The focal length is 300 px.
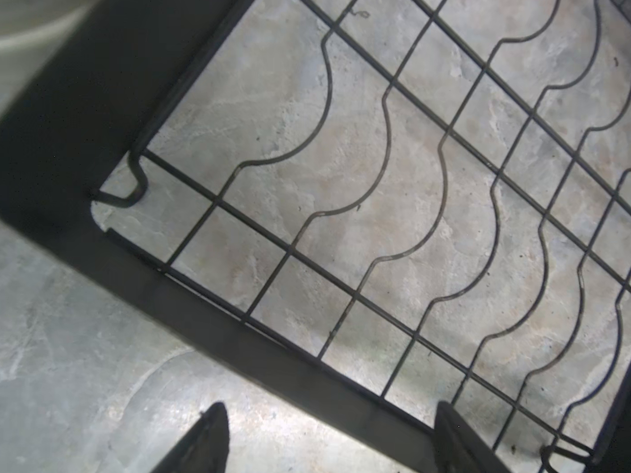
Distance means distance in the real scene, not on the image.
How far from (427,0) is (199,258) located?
18.0 cm

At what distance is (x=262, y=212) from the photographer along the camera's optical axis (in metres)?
0.15

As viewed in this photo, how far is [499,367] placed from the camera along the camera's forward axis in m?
0.17

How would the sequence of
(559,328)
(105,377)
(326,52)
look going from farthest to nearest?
(559,328) > (326,52) > (105,377)

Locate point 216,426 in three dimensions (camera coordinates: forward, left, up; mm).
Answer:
(83, 27, -50)

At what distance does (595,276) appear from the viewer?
188mm

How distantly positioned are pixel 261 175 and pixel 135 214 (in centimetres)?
5.9

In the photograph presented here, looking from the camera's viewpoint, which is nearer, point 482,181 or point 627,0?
point 482,181

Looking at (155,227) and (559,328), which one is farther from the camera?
(559,328)

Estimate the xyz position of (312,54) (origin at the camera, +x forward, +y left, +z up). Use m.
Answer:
(0.157, 0.001, 0.087)

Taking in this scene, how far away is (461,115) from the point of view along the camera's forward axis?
0.17 meters

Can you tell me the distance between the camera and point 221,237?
147 mm

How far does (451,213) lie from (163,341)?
162mm

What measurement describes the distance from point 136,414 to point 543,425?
235 mm

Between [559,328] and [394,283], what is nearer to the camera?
[394,283]

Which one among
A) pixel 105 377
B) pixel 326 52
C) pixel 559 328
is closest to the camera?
pixel 105 377

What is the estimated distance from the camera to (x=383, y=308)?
16.1cm

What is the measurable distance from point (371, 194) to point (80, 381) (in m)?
0.16

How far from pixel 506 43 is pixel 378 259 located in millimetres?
147

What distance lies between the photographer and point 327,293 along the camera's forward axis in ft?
0.51

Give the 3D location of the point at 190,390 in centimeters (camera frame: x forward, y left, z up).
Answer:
(14.3, 5.9, -6.9)

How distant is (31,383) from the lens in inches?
5.20

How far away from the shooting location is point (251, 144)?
0.15m
